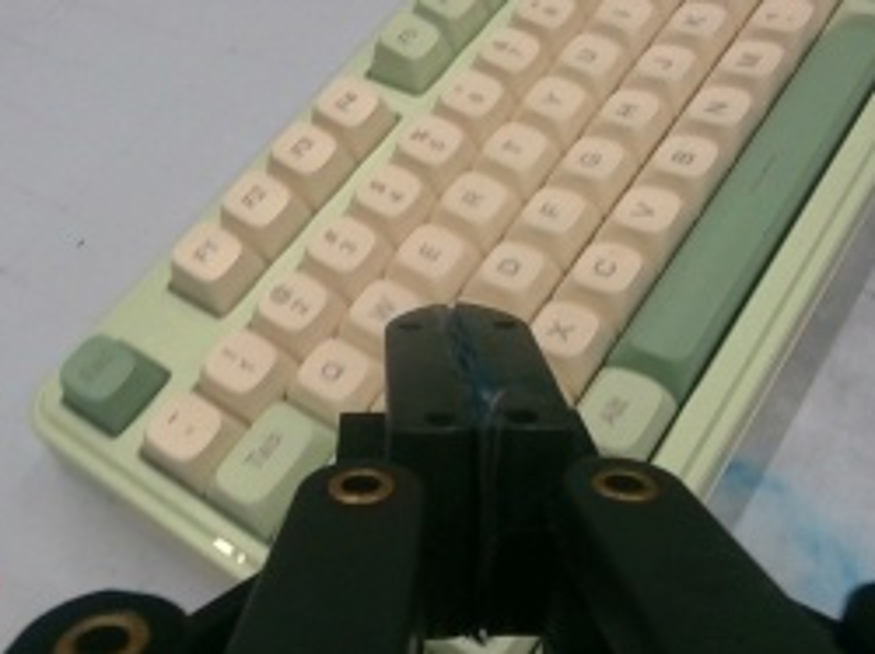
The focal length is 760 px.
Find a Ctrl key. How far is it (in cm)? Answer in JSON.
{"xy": [113, 379], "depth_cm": 17.0}
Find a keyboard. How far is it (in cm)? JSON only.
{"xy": [596, 166], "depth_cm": 18.2}
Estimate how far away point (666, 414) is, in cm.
15.5
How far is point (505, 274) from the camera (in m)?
0.171
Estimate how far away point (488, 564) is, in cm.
8.9
